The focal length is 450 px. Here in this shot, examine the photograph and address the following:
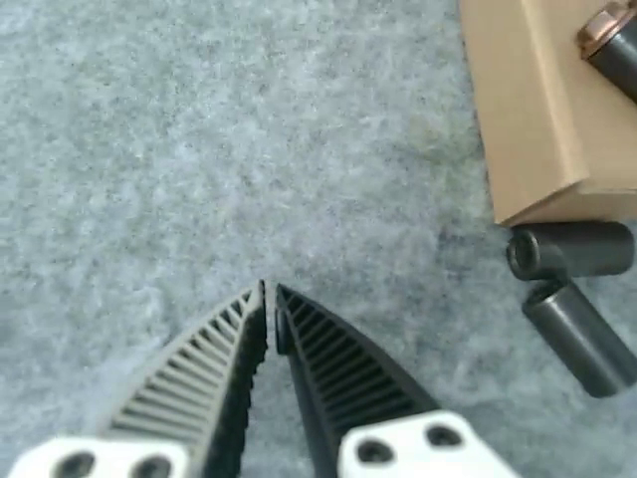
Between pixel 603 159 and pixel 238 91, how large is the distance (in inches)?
4.84

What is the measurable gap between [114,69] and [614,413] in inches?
7.43

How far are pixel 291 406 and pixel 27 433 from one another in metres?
0.074

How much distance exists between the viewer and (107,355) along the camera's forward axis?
0.130 meters

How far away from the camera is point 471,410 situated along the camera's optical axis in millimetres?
131

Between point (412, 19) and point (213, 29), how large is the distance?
2.70 inches

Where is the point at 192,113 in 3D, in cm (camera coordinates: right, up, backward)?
(-4.1, 4.3, -14.6)

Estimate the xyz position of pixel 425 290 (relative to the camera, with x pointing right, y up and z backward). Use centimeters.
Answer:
(3.3, -1.4, -13.7)

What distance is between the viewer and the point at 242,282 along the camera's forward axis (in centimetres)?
13.6

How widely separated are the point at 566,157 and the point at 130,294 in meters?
0.123

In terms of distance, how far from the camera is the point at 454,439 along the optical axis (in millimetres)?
76

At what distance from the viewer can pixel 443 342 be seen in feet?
0.441

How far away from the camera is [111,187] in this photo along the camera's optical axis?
0.140 m

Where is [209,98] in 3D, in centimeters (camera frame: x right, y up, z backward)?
(-3.5, 4.8, -14.8)

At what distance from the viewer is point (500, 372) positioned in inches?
5.25

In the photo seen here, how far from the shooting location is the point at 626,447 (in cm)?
13.1

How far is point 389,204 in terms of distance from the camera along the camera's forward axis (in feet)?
0.467

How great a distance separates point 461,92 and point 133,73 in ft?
0.357
